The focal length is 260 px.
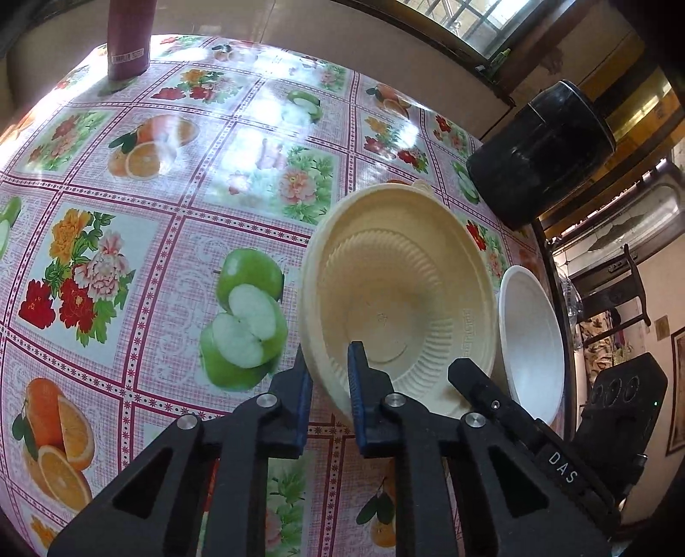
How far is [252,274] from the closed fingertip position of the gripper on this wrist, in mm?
69

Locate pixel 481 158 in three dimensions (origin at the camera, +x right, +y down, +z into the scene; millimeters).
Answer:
(233, -187, 324)

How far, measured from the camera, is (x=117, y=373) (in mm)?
106

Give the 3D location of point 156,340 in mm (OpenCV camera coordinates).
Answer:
(-97, 33, 123)

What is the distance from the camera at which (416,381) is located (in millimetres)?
160

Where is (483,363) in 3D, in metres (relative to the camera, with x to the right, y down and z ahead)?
(0.100, 0.053, 0.144)

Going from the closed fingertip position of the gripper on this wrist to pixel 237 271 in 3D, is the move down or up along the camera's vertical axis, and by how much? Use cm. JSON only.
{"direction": "up", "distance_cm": 4.1}

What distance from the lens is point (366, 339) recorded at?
167mm

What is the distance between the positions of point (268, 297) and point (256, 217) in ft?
0.194

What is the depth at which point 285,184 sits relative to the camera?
0.652ft

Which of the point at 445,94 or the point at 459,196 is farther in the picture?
the point at 445,94

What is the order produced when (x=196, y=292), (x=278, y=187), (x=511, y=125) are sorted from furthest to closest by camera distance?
(x=511, y=125) > (x=278, y=187) > (x=196, y=292)

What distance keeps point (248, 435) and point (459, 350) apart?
14.8cm

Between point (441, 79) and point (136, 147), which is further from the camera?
point (441, 79)

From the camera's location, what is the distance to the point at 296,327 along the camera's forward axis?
15.9 cm

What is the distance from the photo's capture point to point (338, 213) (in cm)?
12.8

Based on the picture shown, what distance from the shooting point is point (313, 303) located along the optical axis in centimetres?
11.2

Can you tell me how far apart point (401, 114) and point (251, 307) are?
0.369m

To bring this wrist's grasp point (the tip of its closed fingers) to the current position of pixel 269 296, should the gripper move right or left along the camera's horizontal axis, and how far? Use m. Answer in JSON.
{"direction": "left", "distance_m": 0.037}

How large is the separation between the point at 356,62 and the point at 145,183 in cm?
99.5

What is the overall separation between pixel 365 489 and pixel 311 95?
39.6 cm

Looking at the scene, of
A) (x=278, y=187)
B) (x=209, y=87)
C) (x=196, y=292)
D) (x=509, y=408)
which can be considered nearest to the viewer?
(x=509, y=408)

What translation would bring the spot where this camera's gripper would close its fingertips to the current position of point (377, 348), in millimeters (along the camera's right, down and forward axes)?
(32, 9, 38)

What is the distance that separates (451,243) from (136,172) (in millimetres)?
241

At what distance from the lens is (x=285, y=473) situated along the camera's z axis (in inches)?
4.74

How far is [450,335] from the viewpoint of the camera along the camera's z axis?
16.7cm

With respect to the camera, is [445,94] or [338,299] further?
[445,94]
